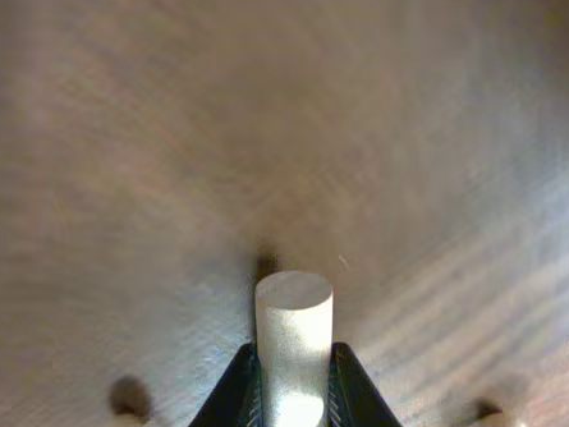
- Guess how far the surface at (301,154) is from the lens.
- About 8.8 centimeters.
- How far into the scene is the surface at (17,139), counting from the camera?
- About 9.3 centimeters.
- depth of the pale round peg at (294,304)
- About 8.2 centimeters.
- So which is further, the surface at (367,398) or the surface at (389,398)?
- The surface at (389,398).
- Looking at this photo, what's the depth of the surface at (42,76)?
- About 8.9 centimeters.
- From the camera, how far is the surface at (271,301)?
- About 8.3 centimeters.
